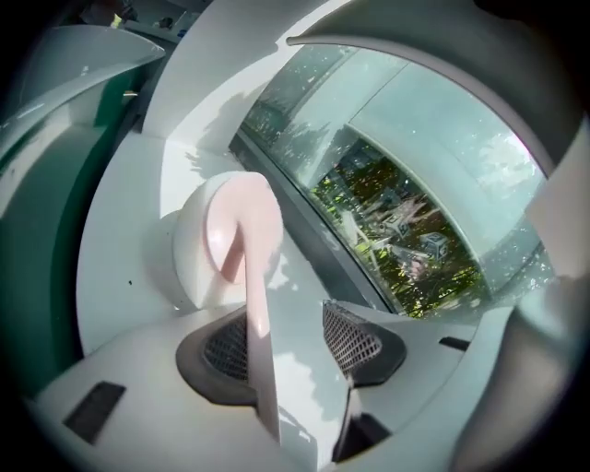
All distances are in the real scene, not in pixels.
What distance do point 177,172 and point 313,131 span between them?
524mm

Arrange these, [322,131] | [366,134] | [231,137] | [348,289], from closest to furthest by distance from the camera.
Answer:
[348,289] < [231,137] < [366,134] < [322,131]

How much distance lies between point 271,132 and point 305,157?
0.24 meters

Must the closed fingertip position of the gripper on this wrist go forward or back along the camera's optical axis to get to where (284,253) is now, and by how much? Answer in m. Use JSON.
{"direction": "forward", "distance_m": 0.119}

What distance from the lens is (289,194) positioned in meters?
0.29

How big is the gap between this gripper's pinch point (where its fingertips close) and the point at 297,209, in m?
0.19

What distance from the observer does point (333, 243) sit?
0.26m

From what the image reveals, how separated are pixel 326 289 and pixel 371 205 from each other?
36.2 cm

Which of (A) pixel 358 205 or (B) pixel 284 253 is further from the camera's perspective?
(A) pixel 358 205

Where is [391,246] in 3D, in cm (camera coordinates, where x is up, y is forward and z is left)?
(-3.8, 44.2, -34.2)

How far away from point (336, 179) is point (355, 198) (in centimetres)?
10.5

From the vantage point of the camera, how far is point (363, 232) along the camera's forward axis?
1.569ft

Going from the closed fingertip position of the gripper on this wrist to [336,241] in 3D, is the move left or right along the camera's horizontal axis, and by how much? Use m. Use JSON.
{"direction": "right", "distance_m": 0.074}

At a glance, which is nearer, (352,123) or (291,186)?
(291,186)

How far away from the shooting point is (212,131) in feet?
0.84

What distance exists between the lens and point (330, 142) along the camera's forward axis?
473 mm

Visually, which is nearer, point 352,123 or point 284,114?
point 352,123

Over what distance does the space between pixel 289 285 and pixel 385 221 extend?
0.42 m

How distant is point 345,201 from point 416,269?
357 millimetres

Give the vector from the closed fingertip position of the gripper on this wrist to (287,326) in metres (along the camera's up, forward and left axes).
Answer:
(-0.052, 0.035, 0.018)

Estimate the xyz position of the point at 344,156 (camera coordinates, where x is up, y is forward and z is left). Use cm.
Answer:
(29.8, 46.4, -18.1)

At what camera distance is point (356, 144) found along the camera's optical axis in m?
0.43

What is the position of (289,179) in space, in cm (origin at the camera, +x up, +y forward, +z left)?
(15.7, 36.9, 1.6)

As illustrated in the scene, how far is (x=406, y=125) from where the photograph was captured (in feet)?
1.07

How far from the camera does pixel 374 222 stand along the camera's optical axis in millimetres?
454

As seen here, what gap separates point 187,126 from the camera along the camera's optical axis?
8.34 inches

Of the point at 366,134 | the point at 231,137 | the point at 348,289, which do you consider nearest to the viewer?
the point at 348,289
